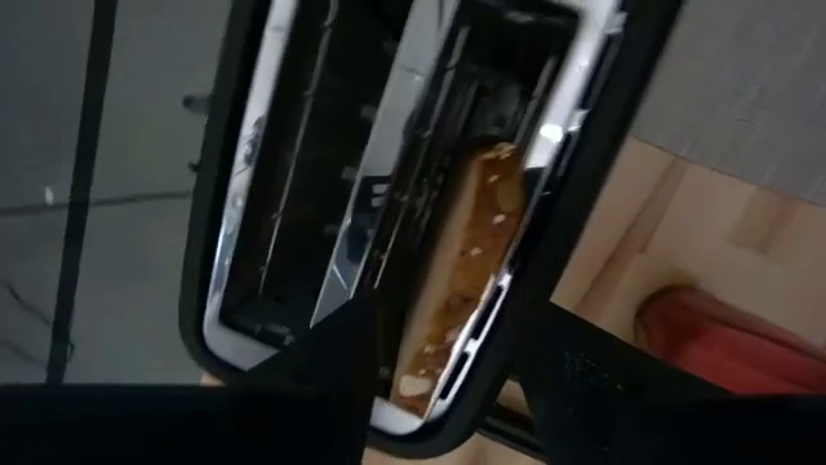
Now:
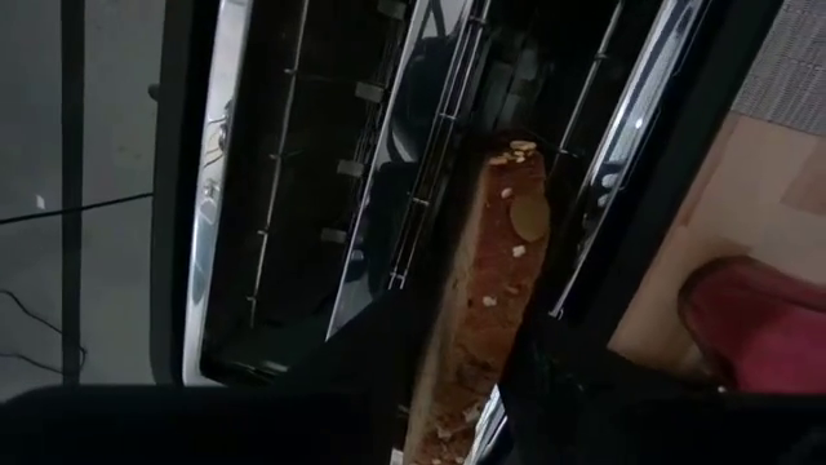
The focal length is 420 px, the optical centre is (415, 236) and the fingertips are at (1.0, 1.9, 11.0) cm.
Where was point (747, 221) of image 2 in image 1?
[696, 254]
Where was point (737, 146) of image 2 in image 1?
[687, 189]
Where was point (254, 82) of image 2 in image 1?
[283, 101]
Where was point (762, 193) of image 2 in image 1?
[709, 231]
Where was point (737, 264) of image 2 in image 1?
[683, 291]
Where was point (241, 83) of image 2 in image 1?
[273, 102]
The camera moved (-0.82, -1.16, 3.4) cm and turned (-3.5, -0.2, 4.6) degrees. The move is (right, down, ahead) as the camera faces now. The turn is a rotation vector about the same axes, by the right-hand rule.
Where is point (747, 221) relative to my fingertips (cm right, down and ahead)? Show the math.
Match in image 1: (696, 254)
Lens distortion: small
With the camera's turn undone = (696, 254) rotated by (3.5, 0.2, -4.6) degrees = (698, 206)
Parallax in x = 698 - 747 = -49 px
Pixels from centre = 698 - 415 = 283 px
Depth = (focal length · move right - pixels from centre · move ahead) / parallax = (420 · (-0.82) - 283 · 3.4) / (-49) = (-344.4 - 962.2) / (-49) = -1306.6 / (-49) = 26.7 cm
Right of the camera ≈ 21.5 cm
Down from the camera ≈ -1.0 cm
From the fingertips = (right, down, depth) - fingertips = (21.5, -1.0, 26.7) - (1.0, 1.9, 11.0) = (20.5, -2.9, 15.7) cm
Between the fingers? no
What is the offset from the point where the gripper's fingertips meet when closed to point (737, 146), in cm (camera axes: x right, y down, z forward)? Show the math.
Match in image 1: (687, 189)
Lens distortion: small
With the camera's turn undone = (687, 189) rotated by (3.5, 0.2, -4.6) degrees = (686, 141)
Parallax in x = 686 - 737 = -51 px
Pixels from centre = 686 - 415 = 271 px
Depth = (focal length · move right - pixels from centre · move ahead) / parallax = (420 · (-0.82) - 271 · 3.4) / (-51) = (-344.4 - 921.4) / (-51) = -1265.8 / (-51) = 24.8 cm
Right of the camera ≈ 19.3 cm
Down from the camera ≈ -5.4 cm
From the fingertips = (right, down, depth) - fingertips = (19.3, -5.4, 24.8) - (1.0, 1.9, 11.0) = (18.3, -7.3, 13.8) cm
Between the fingers? no
